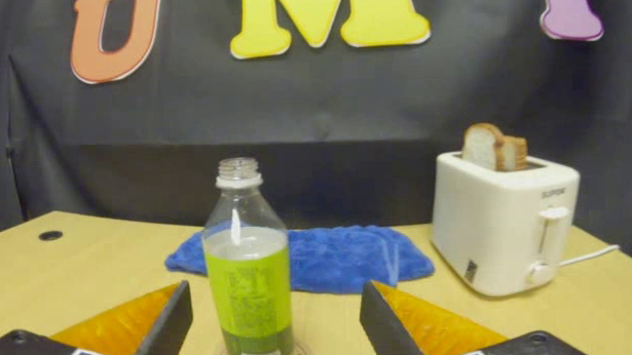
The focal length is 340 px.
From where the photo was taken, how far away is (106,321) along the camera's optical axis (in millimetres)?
94

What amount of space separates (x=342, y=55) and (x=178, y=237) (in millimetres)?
454

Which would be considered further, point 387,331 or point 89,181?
point 89,181

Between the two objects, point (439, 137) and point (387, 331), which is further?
point (439, 137)

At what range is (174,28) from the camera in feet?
1.744

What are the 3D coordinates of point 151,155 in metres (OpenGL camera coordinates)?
(-0.317, 0.043, -0.583)

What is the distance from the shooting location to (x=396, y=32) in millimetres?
466

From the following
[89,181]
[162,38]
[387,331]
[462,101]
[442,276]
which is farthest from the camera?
[89,181]

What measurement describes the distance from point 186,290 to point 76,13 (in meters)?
0.862

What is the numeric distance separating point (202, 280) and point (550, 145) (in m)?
0.600

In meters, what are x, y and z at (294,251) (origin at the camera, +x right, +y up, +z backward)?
(-0.029, -0.124, -0.470)

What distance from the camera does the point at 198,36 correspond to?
52.7cm

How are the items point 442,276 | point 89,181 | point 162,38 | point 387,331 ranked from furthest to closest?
point 89,181, point 162,38, point 442,276, point 387,331

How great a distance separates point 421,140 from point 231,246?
1.269 ft

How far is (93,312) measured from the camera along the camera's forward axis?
0.301 meters

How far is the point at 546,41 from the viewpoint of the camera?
40.7cm

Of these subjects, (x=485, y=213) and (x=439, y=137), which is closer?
(x=485, y=213)

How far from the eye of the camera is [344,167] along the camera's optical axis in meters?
0.537

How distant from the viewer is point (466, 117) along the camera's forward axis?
1.575ft

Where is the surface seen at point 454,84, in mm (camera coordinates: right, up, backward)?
(222, 158, -469)

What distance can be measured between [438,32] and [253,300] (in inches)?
19.31

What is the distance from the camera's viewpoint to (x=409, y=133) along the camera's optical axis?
50.1 centimetres

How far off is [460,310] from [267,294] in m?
0.247
